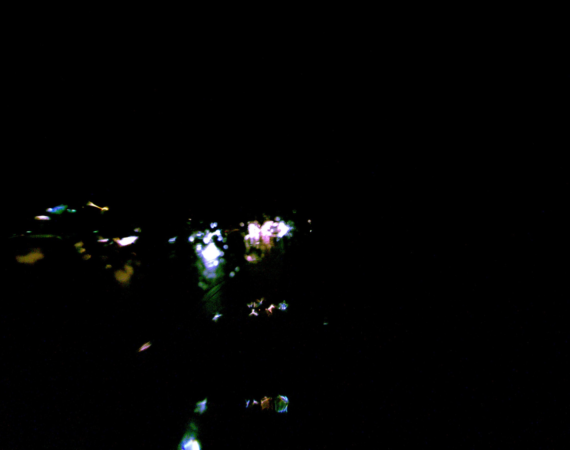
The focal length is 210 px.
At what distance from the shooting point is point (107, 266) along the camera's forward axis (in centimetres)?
1022

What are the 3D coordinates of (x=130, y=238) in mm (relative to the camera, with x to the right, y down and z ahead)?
(-7889, 713, 10649)

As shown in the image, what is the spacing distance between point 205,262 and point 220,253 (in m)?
3.01

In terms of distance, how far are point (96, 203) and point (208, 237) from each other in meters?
35.9

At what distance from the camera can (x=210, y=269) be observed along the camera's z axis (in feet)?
25.3

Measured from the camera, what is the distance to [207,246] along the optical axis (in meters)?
16.9

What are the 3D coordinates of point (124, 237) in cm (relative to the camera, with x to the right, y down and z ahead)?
(-814, 67, 1054)

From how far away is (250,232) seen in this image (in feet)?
141

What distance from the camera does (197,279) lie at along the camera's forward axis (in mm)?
6214

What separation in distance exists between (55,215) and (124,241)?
80.0 feet

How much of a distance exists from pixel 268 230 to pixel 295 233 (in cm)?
1997

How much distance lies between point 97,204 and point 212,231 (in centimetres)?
3597

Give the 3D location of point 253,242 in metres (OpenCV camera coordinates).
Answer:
(-3.24, 1.69, 19.17)

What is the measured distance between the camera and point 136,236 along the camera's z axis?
11027mm

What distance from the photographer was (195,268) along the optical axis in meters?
8.08

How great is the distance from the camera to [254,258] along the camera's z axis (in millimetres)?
10188

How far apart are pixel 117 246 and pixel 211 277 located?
720cm

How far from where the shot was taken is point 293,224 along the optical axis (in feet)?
134
